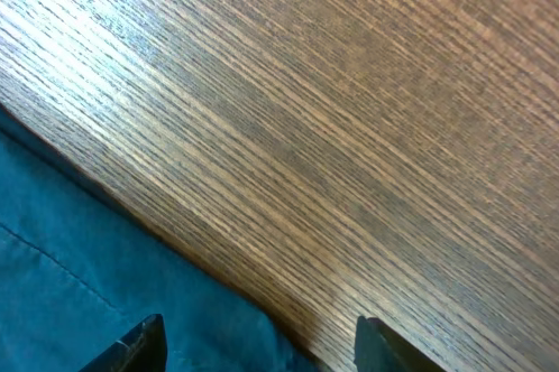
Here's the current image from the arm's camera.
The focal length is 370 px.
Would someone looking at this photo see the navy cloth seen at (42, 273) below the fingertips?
No
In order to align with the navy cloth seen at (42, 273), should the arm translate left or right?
Left
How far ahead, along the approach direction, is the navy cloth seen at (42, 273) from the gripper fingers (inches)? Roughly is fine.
1 in
